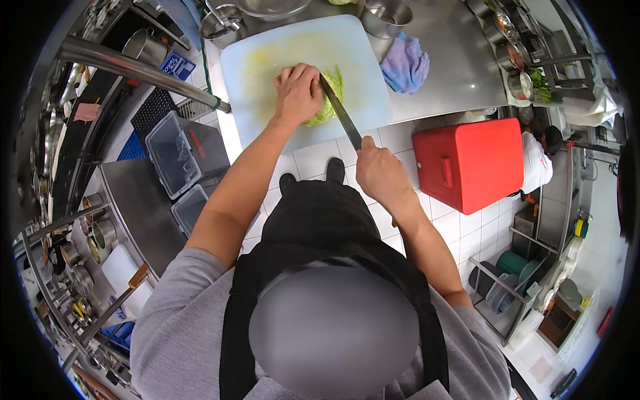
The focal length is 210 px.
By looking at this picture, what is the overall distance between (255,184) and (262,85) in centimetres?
27.5

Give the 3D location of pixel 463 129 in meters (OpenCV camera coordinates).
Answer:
(0.710, -0.309, 0.822)

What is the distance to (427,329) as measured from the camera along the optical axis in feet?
0.493

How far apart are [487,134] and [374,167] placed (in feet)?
3.384

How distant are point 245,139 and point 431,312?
1.655 ft

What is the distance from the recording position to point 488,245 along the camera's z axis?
1604mm

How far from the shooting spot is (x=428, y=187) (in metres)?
1.265

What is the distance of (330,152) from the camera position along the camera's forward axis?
129.8cm

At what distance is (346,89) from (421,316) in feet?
1.540

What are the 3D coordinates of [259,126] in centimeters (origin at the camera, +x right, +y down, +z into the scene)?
(-15.5, -15.7, 46.7)

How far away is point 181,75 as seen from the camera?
110.6cm

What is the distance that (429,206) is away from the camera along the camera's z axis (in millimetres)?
1487

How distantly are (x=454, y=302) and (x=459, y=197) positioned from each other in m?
0.870

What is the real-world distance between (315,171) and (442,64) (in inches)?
39.60

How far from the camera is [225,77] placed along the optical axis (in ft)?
1.403

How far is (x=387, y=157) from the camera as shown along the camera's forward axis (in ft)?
1.040

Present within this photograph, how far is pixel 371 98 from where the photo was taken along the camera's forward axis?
46.3 centimetres

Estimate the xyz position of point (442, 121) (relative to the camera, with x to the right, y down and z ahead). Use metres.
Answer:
(0.920, -0.528, 1.317)
